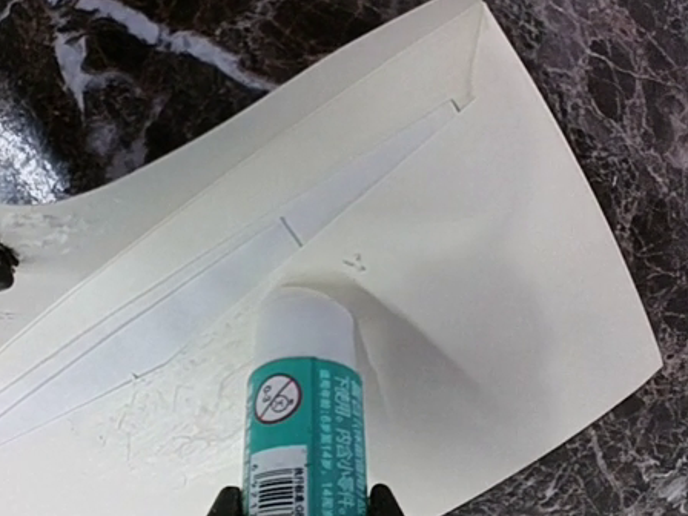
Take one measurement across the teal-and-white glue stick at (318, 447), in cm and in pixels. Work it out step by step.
Physical size ≈ 2.1 cm
Opposite edges: (245, 448), (364, 447)
Size in the image = √((364 − 245)² + (448 − 447)²) = 119 px
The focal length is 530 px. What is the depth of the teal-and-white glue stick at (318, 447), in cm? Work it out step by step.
Depth = focal length × physical size / size in the image = 530 × 2.1 / 119 = 9.4 cm
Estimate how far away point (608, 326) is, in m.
0.121
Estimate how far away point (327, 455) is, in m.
0.083
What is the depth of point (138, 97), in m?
0.115
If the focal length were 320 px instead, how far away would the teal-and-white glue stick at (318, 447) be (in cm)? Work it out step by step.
Depth = focal length × physical size / size in the image = 320 × 2.1 / 119 = 5.6 cm
